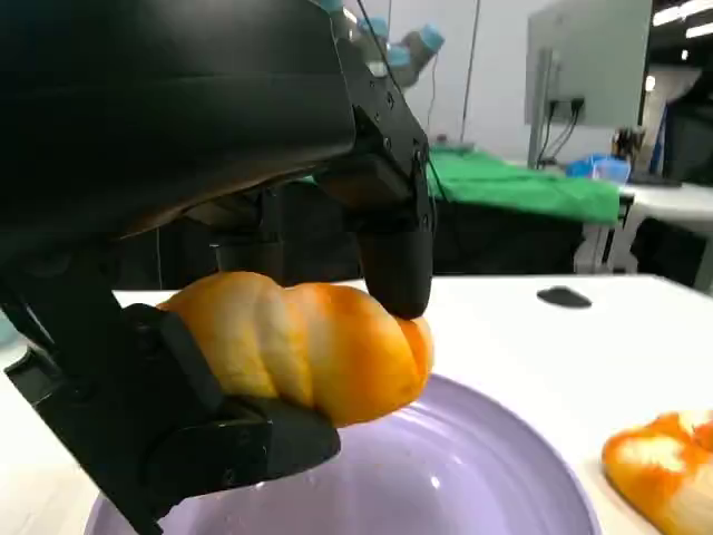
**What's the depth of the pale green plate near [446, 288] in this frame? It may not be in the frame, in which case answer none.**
none

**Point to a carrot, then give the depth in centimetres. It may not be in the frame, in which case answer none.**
none

**Find a plate and give the pixel. It may not be in the frame, in which case answer none.**
[446, 480]

**i need the depth for point [517, 149]**
212.2 cm

